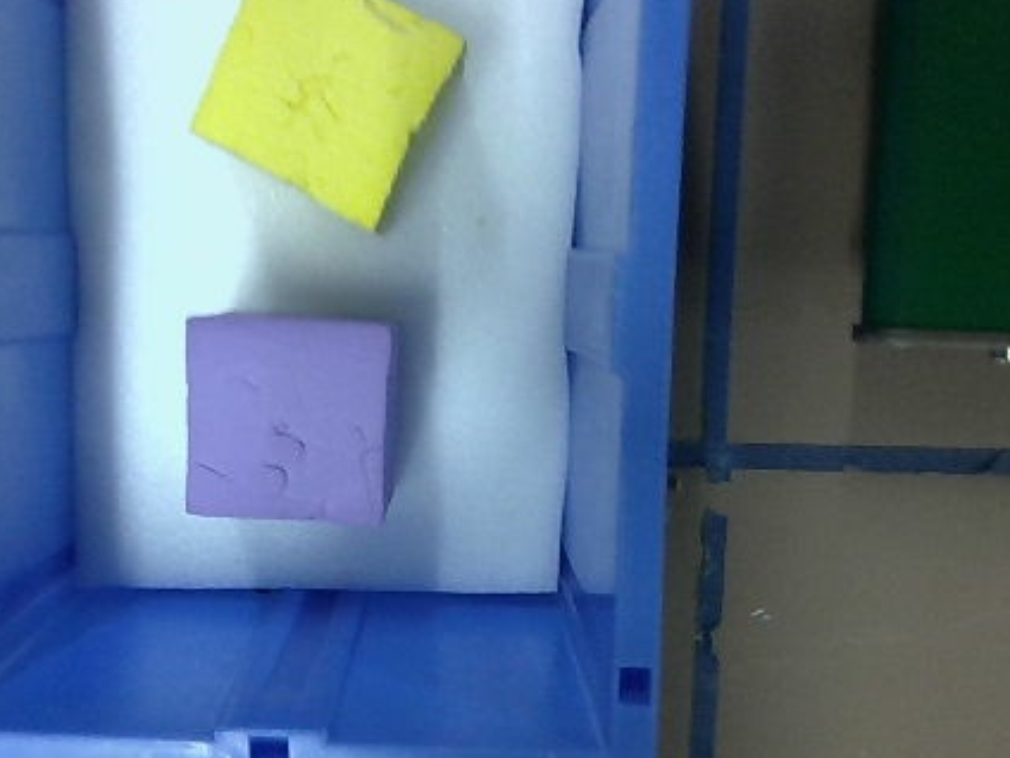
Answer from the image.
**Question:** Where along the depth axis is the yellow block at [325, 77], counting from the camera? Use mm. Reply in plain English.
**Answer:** The depth is 312 mm.

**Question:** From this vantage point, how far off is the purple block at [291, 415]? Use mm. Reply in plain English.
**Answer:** That's 323 mm.

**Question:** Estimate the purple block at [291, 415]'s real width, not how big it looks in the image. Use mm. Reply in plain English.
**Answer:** About 60 mm across.

